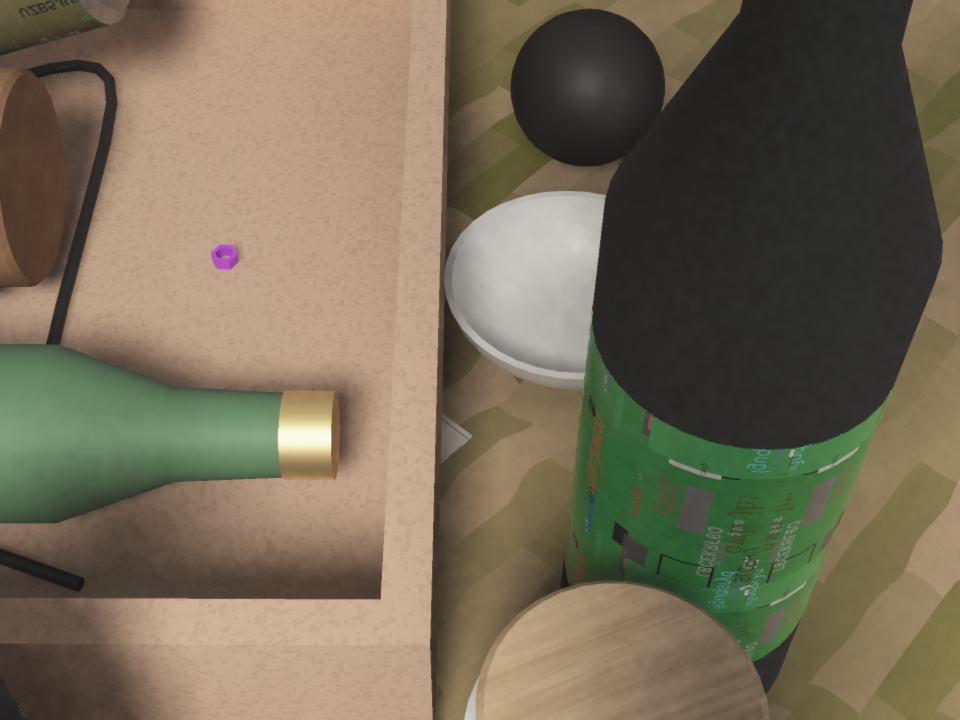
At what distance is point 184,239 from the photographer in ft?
1.806

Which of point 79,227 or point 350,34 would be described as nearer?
point 79,227

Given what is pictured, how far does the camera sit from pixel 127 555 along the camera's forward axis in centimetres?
45.2

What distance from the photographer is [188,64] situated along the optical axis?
62.6 centimetres

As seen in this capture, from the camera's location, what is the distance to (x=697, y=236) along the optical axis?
0.893ft

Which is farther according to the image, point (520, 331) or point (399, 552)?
point (520, 331)

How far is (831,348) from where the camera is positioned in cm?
27.6

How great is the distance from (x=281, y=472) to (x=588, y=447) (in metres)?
0.128

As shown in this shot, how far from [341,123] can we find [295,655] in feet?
1.010

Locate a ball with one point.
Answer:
(587, 87)

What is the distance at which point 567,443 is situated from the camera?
489mm

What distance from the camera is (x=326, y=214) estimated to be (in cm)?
56.1

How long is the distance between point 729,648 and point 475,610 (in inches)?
5.54

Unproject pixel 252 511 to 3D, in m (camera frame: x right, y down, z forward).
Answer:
(-0.080, 0.053, 0.464)

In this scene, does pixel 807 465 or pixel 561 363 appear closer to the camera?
pixel 807 465

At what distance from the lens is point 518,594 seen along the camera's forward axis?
0.448 metres

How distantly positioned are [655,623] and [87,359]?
0.217 m

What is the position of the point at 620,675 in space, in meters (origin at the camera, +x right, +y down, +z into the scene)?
(0.033, 0.075, 0.313)
